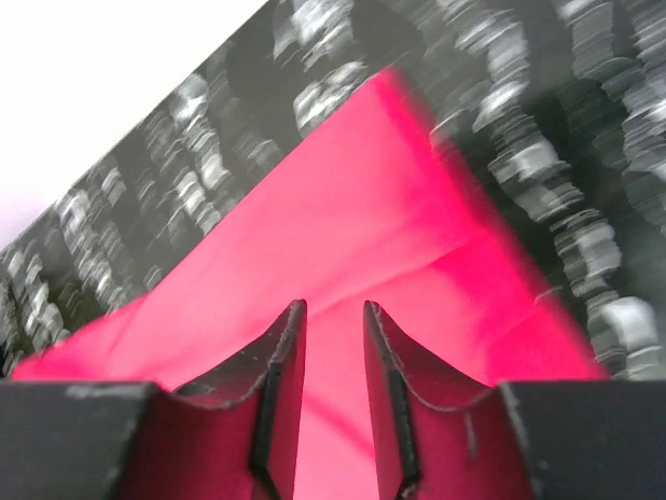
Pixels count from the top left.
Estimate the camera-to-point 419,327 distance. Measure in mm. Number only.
279
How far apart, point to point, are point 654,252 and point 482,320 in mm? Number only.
96
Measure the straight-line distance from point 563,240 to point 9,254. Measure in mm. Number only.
651
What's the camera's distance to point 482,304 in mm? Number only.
257
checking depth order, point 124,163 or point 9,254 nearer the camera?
point 124,163
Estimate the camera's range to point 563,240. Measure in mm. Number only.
231
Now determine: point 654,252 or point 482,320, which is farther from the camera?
point 482,320
